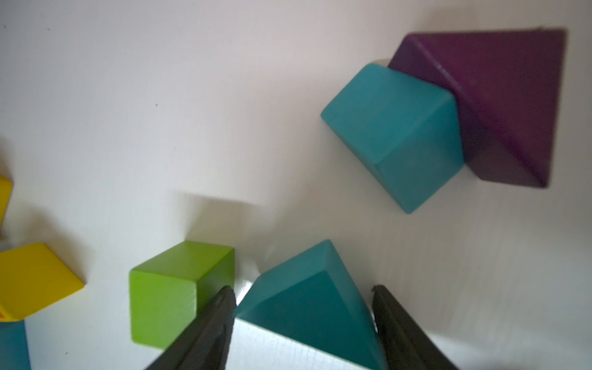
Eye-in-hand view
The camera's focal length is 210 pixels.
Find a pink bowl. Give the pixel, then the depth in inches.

I'd need a view that shows the pink bowl, and this one doesn't.

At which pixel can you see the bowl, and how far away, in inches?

I can't tell, because I don't see any bowl.

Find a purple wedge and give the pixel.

(499, 96)

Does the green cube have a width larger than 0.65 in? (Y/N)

Y

